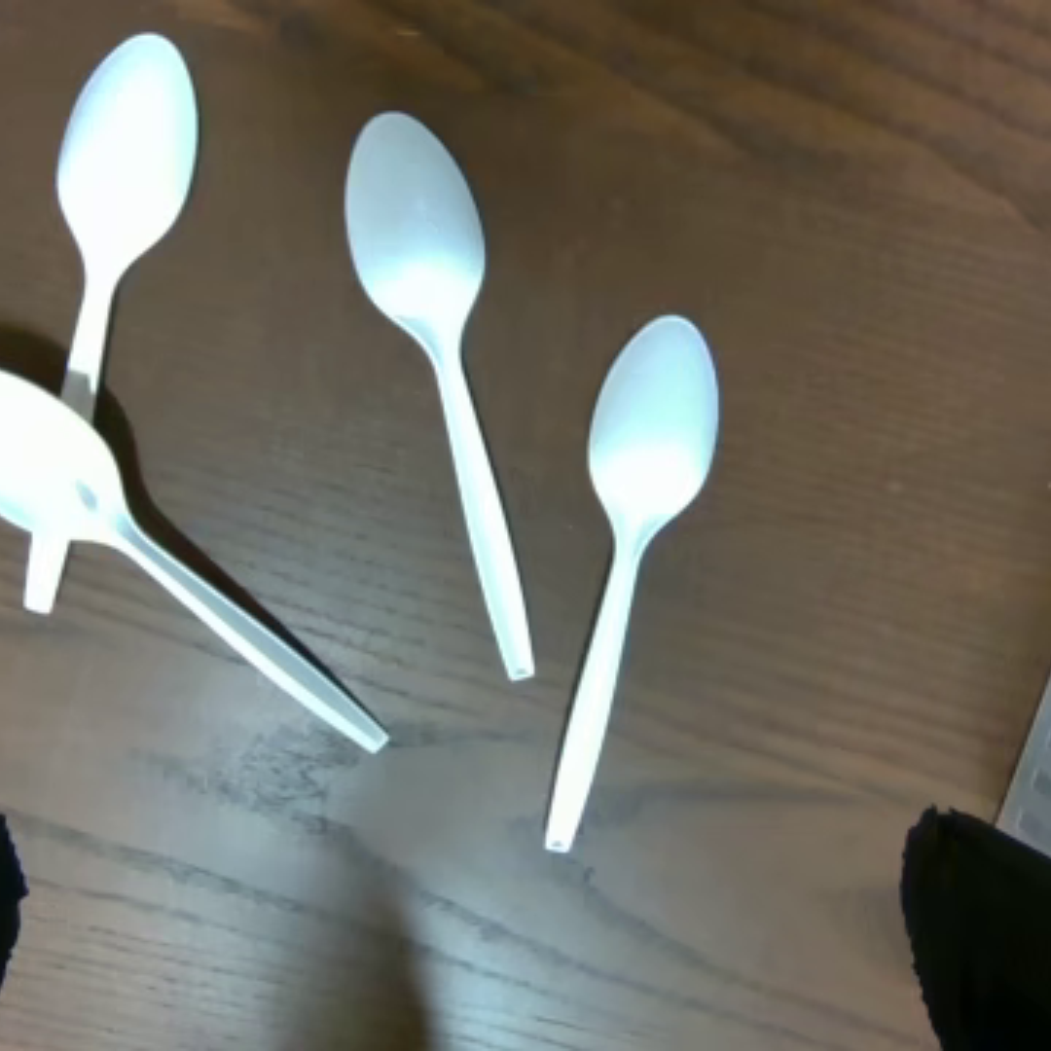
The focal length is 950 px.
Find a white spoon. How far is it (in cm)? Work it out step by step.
Pixel: (416, 229)
Opposite edges: (384, 114), (524, 675)
Size in the image = √((524 − 384)² + (675 − 114)²) = 578 px
Real size ≈ 16.8 cm
Distance from the camera = focal length × real size / size in the image = 950 × 16.8 / 578 = 27.6 cm
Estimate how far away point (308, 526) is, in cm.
28.5
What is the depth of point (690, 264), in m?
0.274
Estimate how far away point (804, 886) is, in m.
0.307
